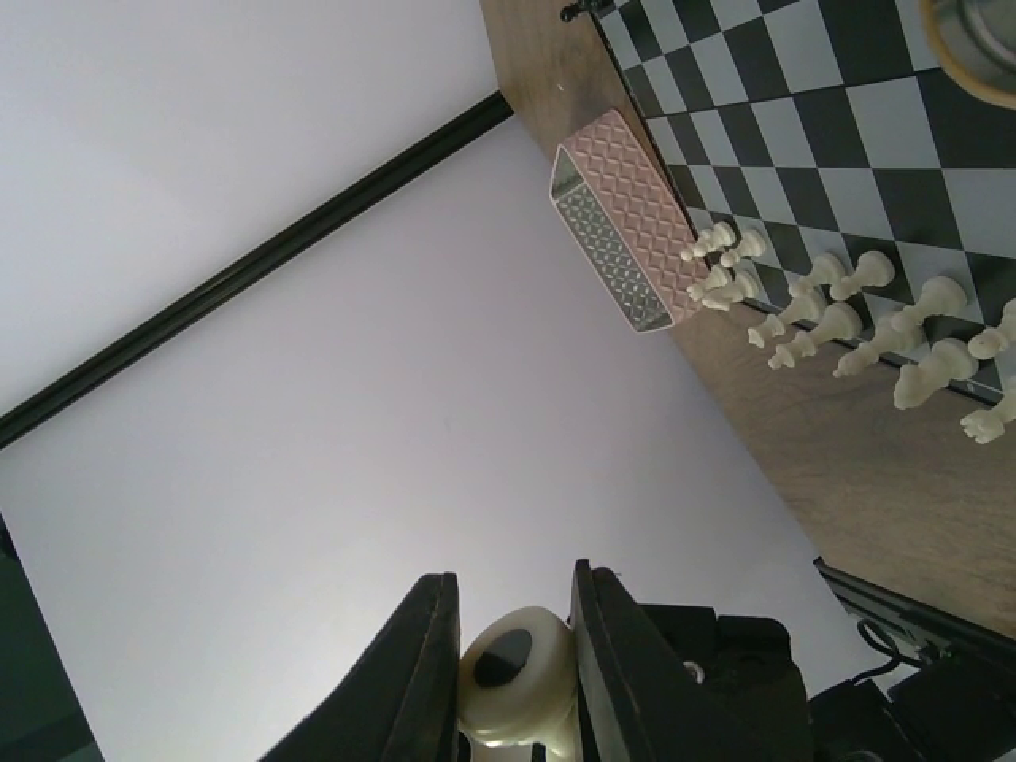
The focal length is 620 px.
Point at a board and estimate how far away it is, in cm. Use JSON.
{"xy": [810, 126], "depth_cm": 24.8}
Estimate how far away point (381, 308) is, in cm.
86.7
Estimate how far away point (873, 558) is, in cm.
53.2
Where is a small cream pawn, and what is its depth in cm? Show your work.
Location: (842, 321)
Edge pixels: (775, 354), (857, 314)
Apparent span = √((857 - 775)² + (354 - 314)²) = 91 px
Physical span ≈ 4.2 cm
Depth = focal length · physical span / apparent span = 620 · 4.2 / 91 = 28.6 cm
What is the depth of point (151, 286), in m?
0.81
